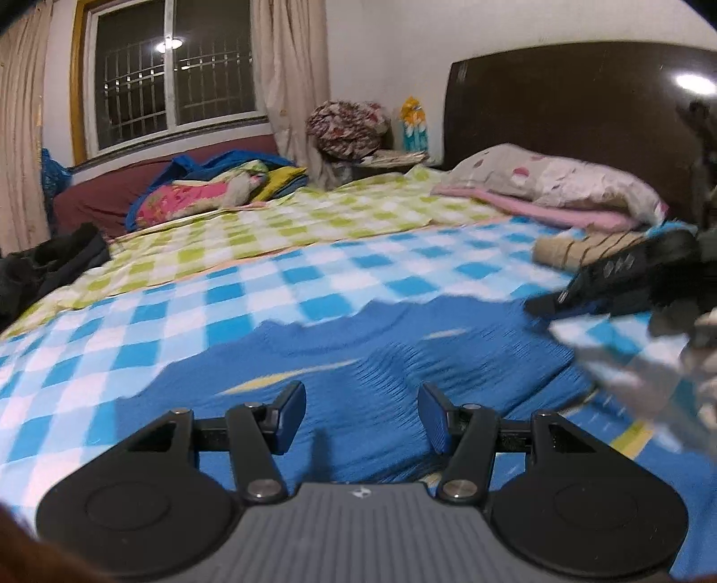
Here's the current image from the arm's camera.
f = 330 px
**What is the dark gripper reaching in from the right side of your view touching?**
A blue garment

**Looking at this photo, is the point at (530, 76) or the point at (409, 115) farther from where the picture was taken?**
the point at (409, 115)

**Tell me which of the blue-checked blanket @ (313, 278) and the blue knit sweater @ (403, 358) is more distant from the lens.**
the blue-checked blanket

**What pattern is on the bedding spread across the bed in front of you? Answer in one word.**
Checked

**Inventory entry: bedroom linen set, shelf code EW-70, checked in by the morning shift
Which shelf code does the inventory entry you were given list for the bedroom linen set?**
EW-70

**Find the distance between the point at (390, 218) and the camera. Use mm.**
746 millimeters

**Compute the depth of the point at (443, 349) in camera coordinates. Use mm.**
228 millimeters

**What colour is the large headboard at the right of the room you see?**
Dark brown

